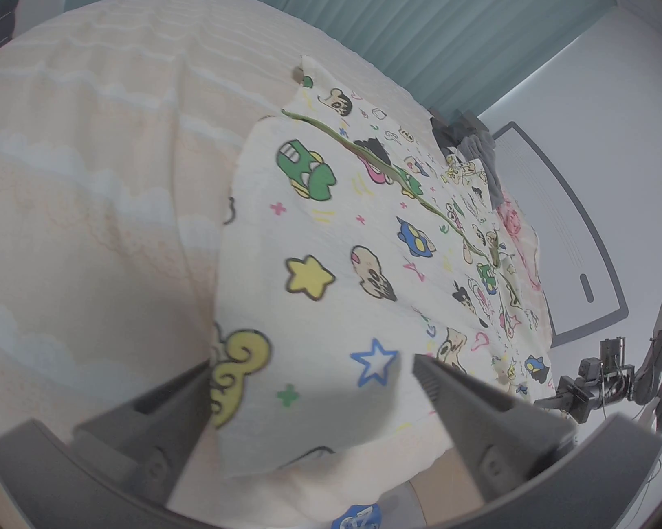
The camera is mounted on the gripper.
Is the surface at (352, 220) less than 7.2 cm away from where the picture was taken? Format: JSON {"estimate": false}
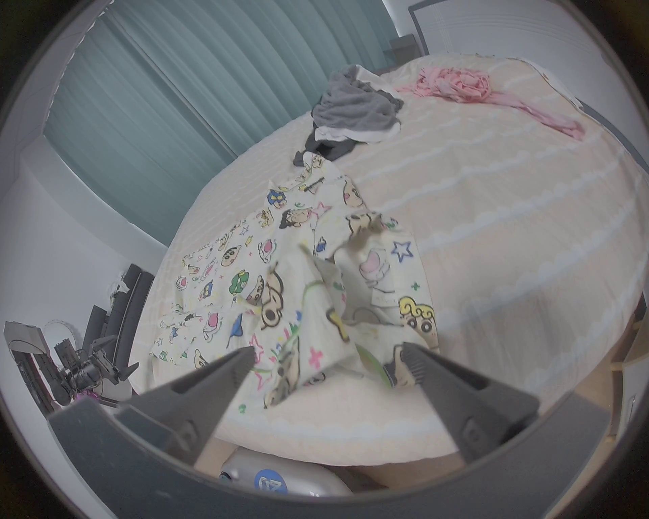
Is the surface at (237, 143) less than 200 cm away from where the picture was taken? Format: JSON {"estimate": true}
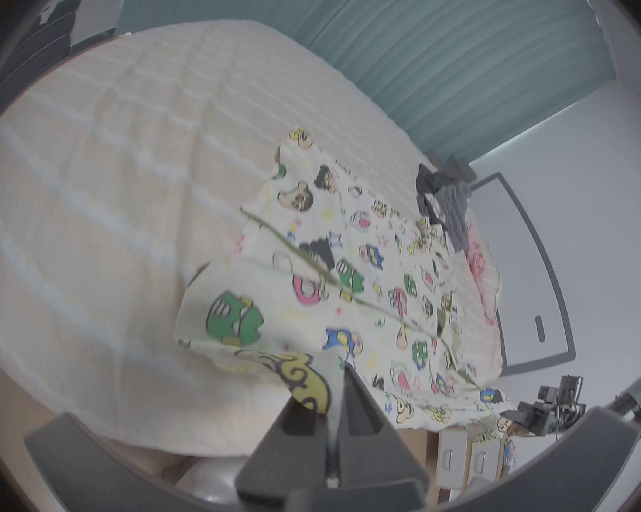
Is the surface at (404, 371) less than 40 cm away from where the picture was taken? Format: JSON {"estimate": true}
